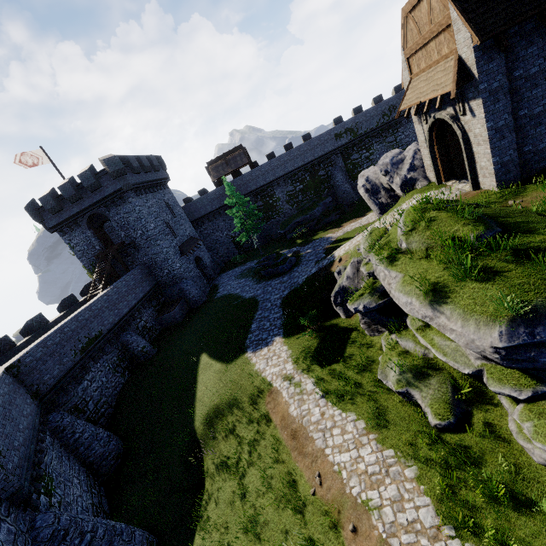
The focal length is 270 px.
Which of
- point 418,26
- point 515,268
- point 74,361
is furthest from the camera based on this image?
point 74,361

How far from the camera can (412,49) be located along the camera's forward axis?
14.0m

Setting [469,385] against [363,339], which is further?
[363,339]

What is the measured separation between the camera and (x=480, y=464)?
24.9ft

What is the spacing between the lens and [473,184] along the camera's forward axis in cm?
1354

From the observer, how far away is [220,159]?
1598 inches

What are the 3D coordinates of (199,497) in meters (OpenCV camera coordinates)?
(-3.49, 10.64, 12.92)

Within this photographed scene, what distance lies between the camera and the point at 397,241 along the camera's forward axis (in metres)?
10.9

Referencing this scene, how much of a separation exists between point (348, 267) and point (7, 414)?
17506 millimetres

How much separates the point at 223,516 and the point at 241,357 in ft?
25.9

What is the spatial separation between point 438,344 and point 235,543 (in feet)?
34.8

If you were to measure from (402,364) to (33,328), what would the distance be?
25885 millimetres

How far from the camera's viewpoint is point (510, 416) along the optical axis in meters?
7.71

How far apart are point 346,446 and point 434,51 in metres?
17.4

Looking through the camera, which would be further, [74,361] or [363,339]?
[74,361]

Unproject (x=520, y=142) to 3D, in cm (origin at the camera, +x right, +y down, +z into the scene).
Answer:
(1062, -558, 1170)

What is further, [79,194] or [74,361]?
[79,194]

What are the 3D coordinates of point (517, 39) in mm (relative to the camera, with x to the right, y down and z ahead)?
(9282, -8861, 10367)

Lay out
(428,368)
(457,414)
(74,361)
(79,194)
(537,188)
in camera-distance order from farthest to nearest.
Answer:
1. (79,194)
2. (74,361)
3. (537,188)
4. (428,368)
5. (457,414)

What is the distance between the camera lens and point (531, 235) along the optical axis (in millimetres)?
7586

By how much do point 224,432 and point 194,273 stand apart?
21.7 metres

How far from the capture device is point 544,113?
11.2 meters

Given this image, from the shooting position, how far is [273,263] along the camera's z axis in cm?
2773
